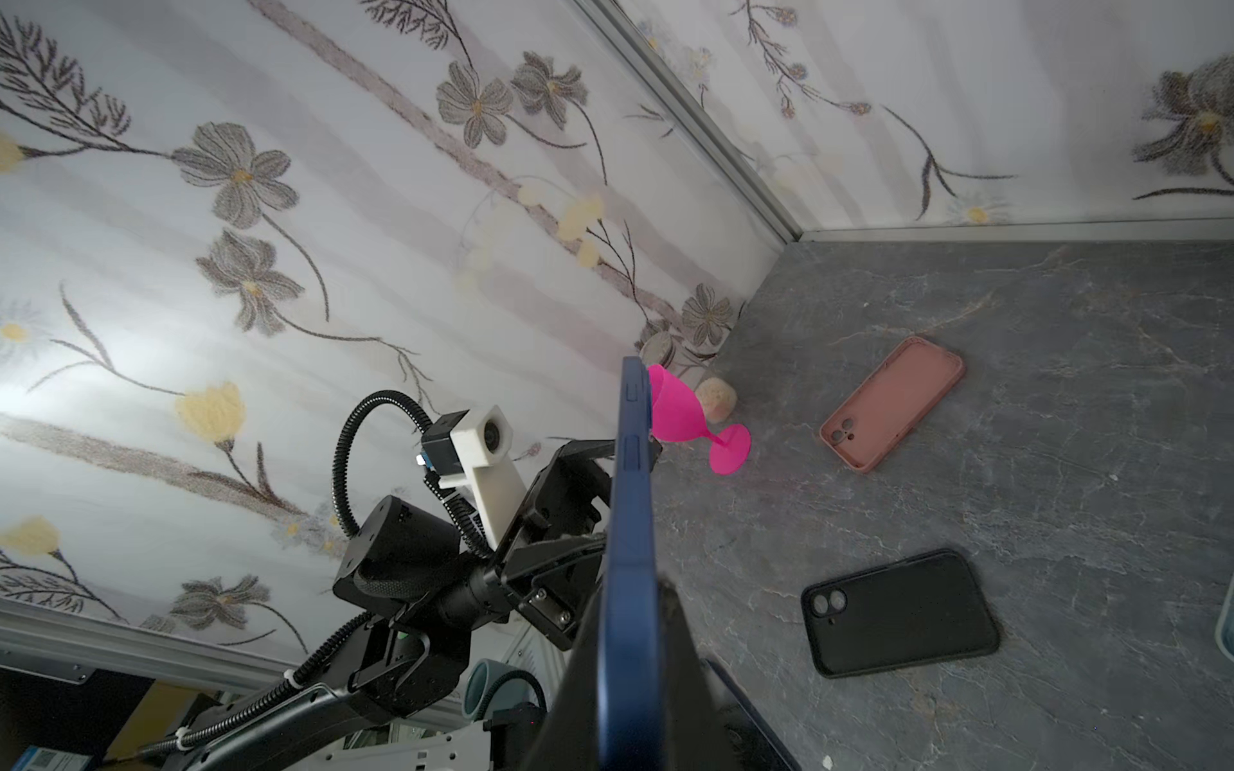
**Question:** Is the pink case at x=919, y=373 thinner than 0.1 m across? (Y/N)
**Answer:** Y.

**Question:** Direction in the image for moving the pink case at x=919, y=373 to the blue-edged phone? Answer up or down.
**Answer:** Down.

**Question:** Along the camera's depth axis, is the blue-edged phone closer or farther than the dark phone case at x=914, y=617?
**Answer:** Closer.

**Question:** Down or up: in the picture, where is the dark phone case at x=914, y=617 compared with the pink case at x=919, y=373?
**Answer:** Down.

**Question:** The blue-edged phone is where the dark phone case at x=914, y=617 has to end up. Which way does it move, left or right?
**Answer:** Left.

